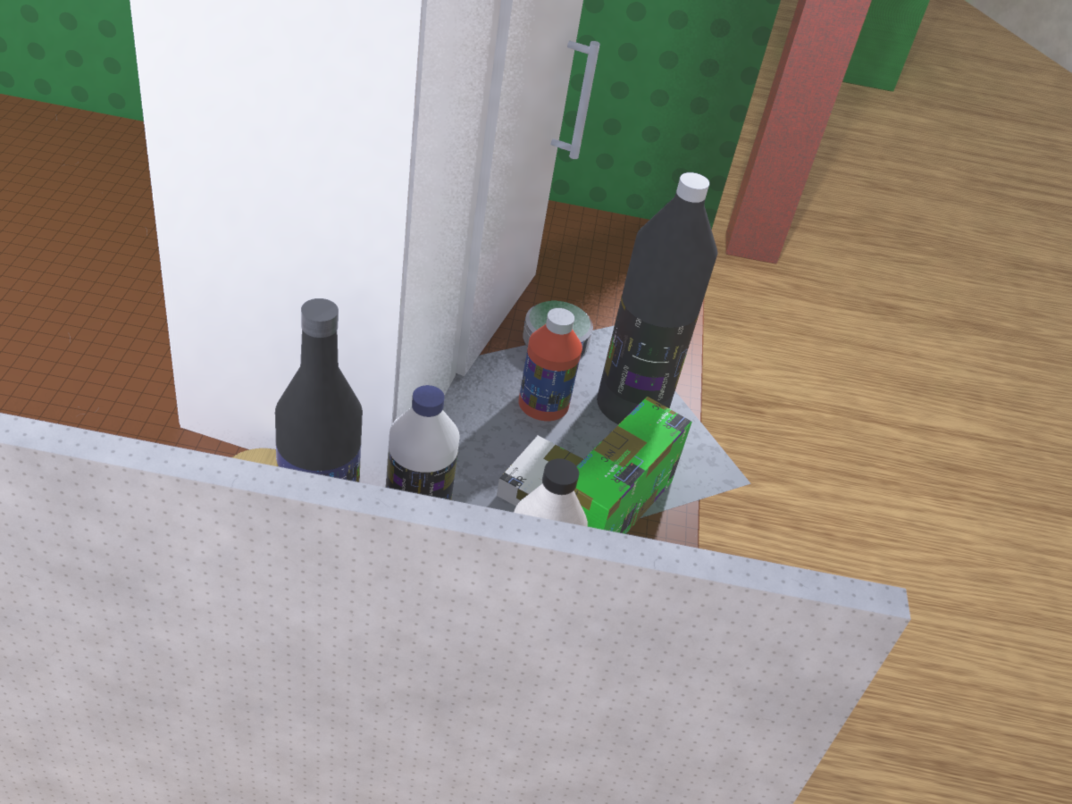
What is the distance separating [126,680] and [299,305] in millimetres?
412

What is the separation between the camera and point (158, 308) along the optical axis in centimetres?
130.0

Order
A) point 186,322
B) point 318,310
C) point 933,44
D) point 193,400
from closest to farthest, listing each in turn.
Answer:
point 318,310 → point 186,322 → point 193,400 → point 933,44

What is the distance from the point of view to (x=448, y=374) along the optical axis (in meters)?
1.249

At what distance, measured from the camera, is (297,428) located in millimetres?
920

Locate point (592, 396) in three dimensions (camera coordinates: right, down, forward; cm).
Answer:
(6.8, -0.7, 129.6)

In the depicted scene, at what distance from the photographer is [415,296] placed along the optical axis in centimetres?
99.7

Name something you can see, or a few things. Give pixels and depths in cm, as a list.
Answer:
- box (631, 466): 108.0 cm

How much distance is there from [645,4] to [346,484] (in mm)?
1039

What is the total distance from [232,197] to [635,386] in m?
0.497

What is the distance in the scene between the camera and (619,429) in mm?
1118

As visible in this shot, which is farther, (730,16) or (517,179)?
(730,16)

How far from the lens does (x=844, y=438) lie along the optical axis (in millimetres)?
2237

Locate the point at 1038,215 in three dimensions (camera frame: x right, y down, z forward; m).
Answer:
(1.424, -0.528, 3.048)

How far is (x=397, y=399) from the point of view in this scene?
1049 mm

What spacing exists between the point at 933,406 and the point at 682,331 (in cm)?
138.6

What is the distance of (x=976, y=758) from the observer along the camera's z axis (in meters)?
1.718

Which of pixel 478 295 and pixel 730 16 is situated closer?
pixel 478 295
